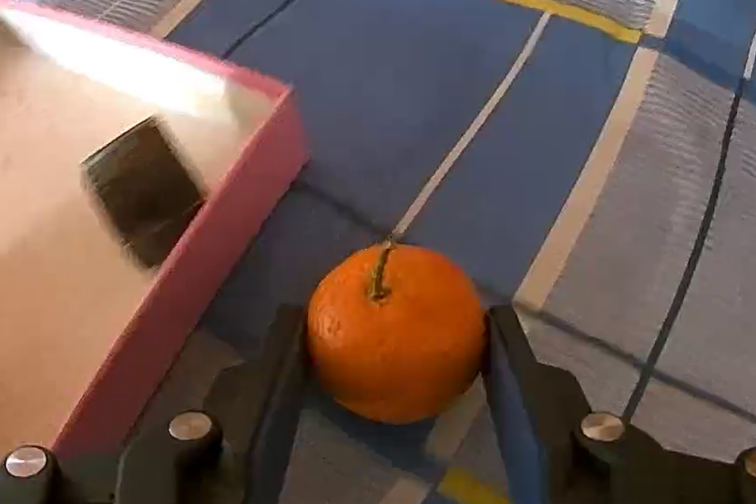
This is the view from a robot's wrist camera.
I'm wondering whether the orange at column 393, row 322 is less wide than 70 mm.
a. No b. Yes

b

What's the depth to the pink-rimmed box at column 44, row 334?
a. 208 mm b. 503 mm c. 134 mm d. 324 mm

c

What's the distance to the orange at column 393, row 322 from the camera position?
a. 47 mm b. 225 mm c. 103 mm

c

